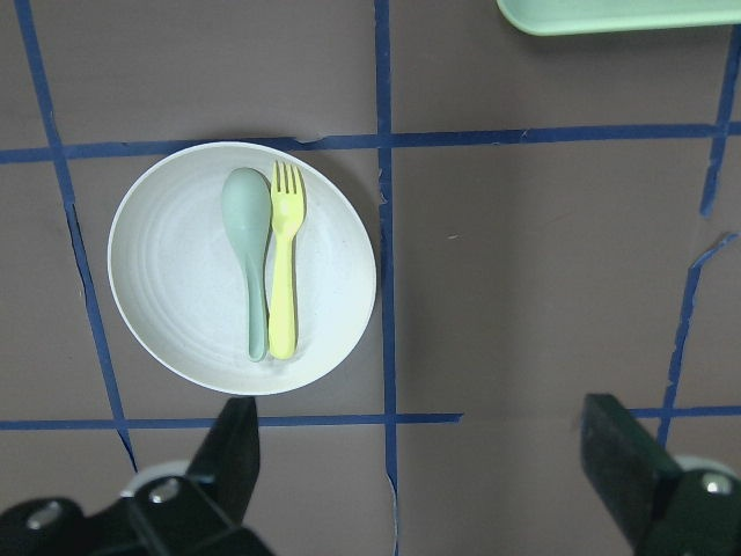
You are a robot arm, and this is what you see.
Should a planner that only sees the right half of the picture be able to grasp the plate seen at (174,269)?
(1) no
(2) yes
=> (1) no
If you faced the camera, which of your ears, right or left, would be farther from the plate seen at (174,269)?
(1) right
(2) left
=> (2) left
